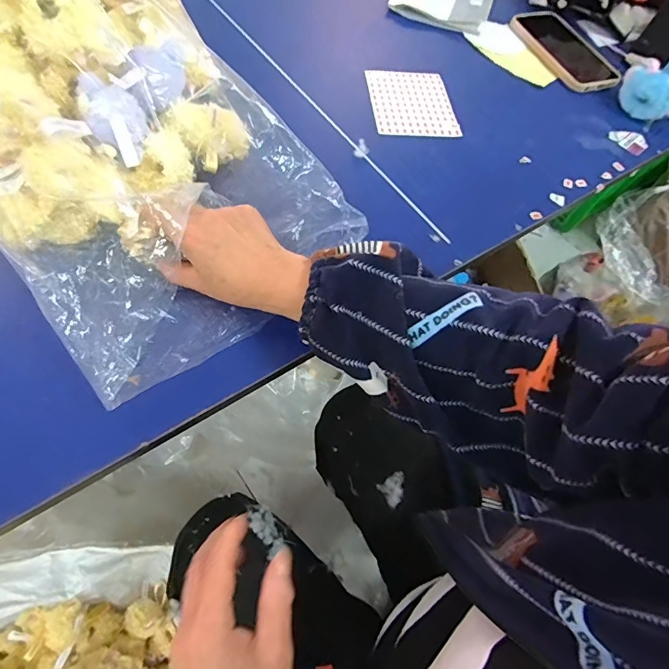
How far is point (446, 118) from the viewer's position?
20.63 inches

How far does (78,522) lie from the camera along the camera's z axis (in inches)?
23.58

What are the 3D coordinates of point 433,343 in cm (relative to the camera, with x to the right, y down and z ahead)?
(6.7, 0.6, 30.8)

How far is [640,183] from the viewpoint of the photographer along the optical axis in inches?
43.16

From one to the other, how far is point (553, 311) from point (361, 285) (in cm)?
12.7

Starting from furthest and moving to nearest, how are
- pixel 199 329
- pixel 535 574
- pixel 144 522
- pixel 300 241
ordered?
1. pixel 144 522
2. pixel 300 241
3. pixel 199 329
4. pixel 535 574

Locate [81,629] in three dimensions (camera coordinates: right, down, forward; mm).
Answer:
(-354, 409, 576)

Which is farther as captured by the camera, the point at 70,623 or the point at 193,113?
the point at 70,623

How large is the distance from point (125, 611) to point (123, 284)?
0.57 metres

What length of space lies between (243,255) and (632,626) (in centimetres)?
29.4

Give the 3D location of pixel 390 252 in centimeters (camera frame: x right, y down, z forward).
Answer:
(3.7, -5.8, 30.7)

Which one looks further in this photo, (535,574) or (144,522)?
(144,522)

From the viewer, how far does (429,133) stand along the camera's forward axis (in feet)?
1.67

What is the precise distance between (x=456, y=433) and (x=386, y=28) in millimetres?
565

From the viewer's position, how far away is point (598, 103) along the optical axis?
0.59 metres

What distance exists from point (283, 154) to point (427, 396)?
225mm

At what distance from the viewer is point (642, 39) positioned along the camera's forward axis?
2.051 ft

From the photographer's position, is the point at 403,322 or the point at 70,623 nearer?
the point at 403,322

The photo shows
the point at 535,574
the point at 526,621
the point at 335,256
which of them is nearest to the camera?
the point at 526,621

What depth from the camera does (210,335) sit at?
0.34 m

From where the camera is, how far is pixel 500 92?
0.56m

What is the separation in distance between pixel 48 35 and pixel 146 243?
161 millimetres

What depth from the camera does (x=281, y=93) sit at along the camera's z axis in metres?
0.51
